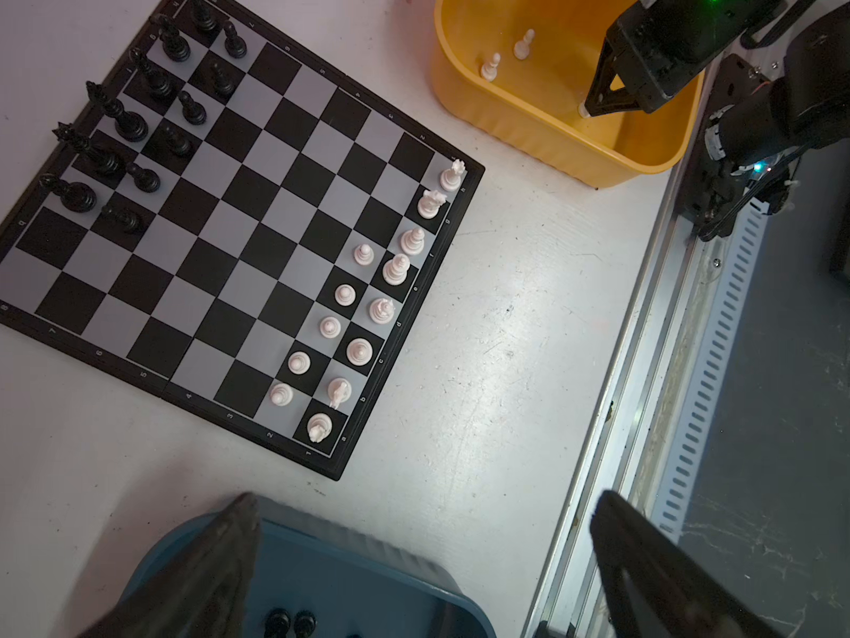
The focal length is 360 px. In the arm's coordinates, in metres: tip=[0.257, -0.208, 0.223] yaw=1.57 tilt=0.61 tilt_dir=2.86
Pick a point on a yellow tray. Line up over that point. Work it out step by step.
Yellow tray: at (550, 134)
Going straight down, the gripper lands at: (371, 410)
Gap right in the picture: about 0.145 m
Gap up in the picture: about 0.216 m
Picture right, in the arm's axes = (cos(yaw), sin(yaw)) = (cos(1.57), sin(1.57)) = (0.001, 1.000)
Picture up, in the arm's axes = (-sin(yaw), cos(yaw)) = (-1.000, 0.001)
Move = gap right * picture right + gap up * picture up = 0.145 * (0.001, 1.000) + 0.216 * (-1.000, 0.001) = (-0.216, 0.145) m
Goal = tip + move = (0.257, -0.208) + (-0.216, 0.145) = (0.041, -0.063) m
Distance to move = sqrt((-0.216)^2 + 0.145^2) = 0.260 m
Lined up already (within 0.02 m)? 0.260 >= 0.02, so no
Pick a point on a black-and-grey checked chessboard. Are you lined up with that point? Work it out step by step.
Black-and-grey checked chessboard: at (185, 307)
Going straight down, the gripper lands at: (371, 410)
Gap right in the picture: about -0.139 m
Gap up in the picture: about 0.074 m
Picture right, in the arm's axes = (cos(yaw), sin(yaw)) = (cos(1.57), sin(1.57)) = (0.001, 1.000)
Picture up, in the arm's axes = (-sin(yaw), cos(yaw)) = (-1.000, 0.001)
Move = gap right * picture right + gap up * picture up = -0.139 * (0.001, 1.000) + 0.074 * (-1.000, 0.001) = (-0.074, -0.139) m
Goal = tip + move = (0.257, -0.208) + (-0.074, -0.139) = (0.183, -0.347) m
Distance to move = sqrt((-0.074)^2 + (-0.139)^2) = 0.157 m
Lined up (within 0.02 m)? 0.157 >= 0.02, so no
